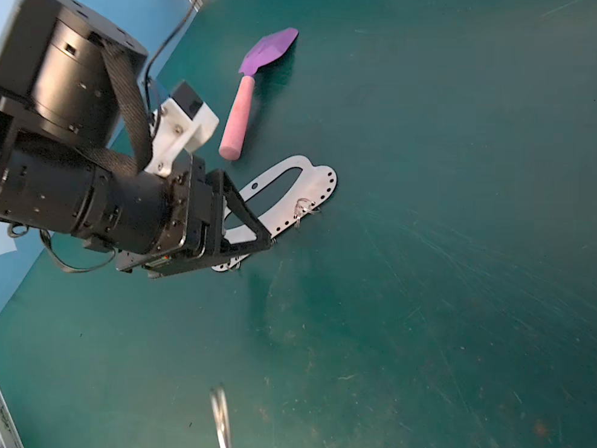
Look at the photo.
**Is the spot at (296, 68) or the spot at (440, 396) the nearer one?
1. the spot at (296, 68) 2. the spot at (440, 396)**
2

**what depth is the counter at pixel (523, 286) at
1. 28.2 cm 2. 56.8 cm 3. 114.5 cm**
1

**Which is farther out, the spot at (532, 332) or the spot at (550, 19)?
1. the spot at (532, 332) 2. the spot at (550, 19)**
2

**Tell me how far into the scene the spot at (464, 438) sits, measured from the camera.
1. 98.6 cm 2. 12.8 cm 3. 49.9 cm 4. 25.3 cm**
4

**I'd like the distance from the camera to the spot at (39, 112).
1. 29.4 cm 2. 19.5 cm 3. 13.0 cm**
2

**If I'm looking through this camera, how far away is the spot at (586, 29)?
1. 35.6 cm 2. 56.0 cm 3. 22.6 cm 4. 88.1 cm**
1

